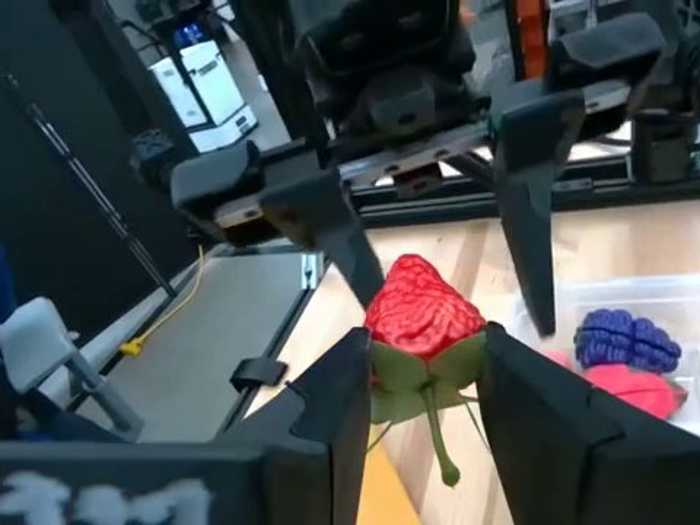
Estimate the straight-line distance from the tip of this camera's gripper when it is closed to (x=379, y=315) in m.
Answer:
0.012

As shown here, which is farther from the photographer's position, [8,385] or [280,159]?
[8,385]

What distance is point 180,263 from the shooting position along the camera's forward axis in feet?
8.153

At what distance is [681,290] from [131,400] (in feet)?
6.262

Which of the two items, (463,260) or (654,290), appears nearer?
(654,290)

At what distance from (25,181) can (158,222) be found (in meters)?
0.571

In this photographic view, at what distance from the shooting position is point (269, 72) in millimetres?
496

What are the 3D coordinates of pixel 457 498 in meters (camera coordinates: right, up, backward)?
(0.070, -0.154, -0.302)

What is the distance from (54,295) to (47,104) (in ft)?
2.612

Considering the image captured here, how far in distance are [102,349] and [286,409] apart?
7.775 ft

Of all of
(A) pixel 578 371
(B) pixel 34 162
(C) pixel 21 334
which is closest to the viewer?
(A) pixel 578 371

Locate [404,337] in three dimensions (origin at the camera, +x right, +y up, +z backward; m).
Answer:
(0.012, -0.017, -0.105)

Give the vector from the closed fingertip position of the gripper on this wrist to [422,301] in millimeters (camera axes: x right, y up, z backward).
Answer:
(0, 10, -1)

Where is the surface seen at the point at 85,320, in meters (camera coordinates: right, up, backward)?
(-1.194, -0.261, -2.189)

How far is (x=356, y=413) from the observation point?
0.077 m

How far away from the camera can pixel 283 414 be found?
2.55 inches

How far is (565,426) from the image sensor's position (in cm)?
6.2

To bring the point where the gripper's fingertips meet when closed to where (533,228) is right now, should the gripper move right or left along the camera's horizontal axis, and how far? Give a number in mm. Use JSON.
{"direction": "right", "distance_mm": 47}

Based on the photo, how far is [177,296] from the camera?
233.4 cm

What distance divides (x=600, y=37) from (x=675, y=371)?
0.259 metres

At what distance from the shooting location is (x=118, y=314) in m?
2.297

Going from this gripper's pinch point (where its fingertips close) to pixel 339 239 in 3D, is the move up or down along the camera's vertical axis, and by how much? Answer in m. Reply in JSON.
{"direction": "up", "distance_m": 0.027}

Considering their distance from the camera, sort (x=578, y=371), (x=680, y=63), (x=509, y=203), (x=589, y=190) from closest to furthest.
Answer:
(x=509, y=203)
(x=578, y=371)
(x=680, y=63)
(x=589, y=190)

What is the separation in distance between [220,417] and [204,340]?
0.463 m

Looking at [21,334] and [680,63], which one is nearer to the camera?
[680,63]

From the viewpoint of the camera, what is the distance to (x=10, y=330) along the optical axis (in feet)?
2.970

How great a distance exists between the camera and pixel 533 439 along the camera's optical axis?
7.2cm
